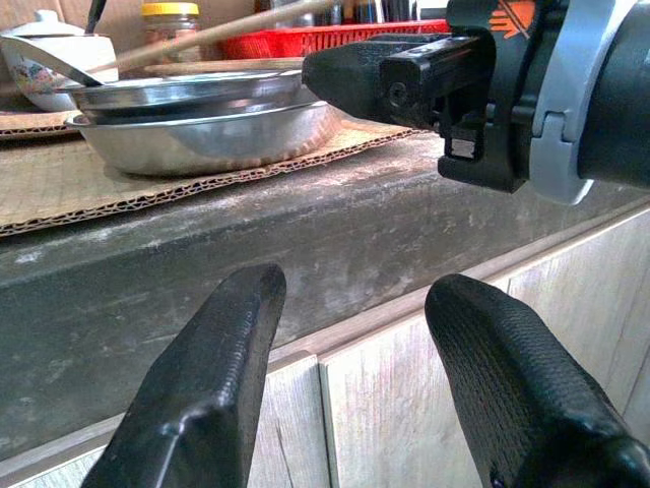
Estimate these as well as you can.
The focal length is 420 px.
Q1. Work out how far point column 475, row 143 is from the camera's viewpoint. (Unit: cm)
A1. 13.0

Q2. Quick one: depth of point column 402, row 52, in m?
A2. 0.118

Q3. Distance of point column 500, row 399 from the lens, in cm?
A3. 6.7

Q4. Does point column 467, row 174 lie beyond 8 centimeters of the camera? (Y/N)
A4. Y

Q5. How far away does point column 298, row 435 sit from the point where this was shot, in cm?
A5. 24.2

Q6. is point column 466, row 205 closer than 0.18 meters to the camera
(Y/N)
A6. N

